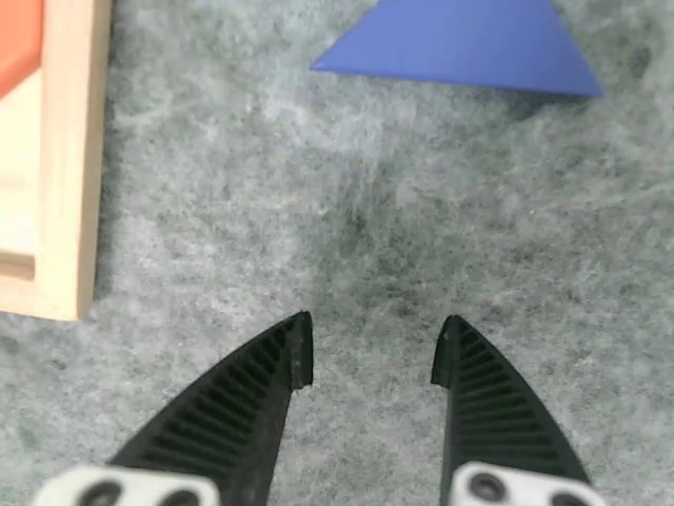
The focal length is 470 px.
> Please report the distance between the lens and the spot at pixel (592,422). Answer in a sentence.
The z-distance from the camera to the spot at pixel (592,422) is 14.1 cm.
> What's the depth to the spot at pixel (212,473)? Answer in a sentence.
As far as I can tell, the spot at pixel (212,473) is 7.8 cm from the camera.
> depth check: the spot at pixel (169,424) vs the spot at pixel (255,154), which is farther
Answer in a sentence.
Comparing how far the spot at pixel (169,424) and the spot at pixel (255,154) are from the camera, the farther is the spot at pixel (255,154).
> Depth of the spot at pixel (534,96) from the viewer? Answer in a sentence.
The camera sees the spot at pixel (534,96) at a depth of 11.6 cm.
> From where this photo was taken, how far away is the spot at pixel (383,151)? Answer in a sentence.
From the viewpoint of this photo, the spot at pixel (383,151) is 11.9 cm away.
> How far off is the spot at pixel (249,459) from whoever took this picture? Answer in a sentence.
The camera is separated from the spot at pixel (249,459) by 8.3 cm.
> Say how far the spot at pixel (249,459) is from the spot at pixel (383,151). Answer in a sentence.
The straight-line distance between the spot at pixel (249,459) and the spot at pixel (383,151) is 7.6 cm.
